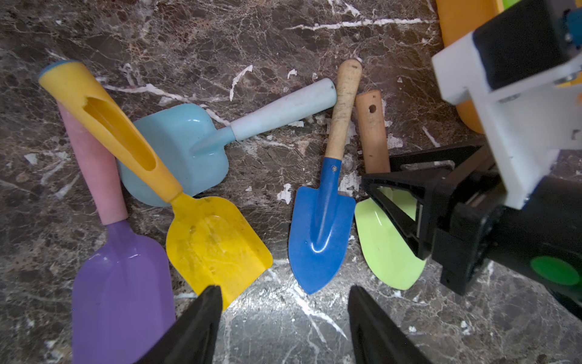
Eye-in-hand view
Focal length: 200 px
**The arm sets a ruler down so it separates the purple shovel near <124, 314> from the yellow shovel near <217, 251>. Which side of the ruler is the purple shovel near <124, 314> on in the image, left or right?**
left

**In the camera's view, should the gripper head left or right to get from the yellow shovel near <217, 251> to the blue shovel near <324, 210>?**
right

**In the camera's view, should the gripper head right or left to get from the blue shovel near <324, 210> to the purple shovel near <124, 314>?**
left

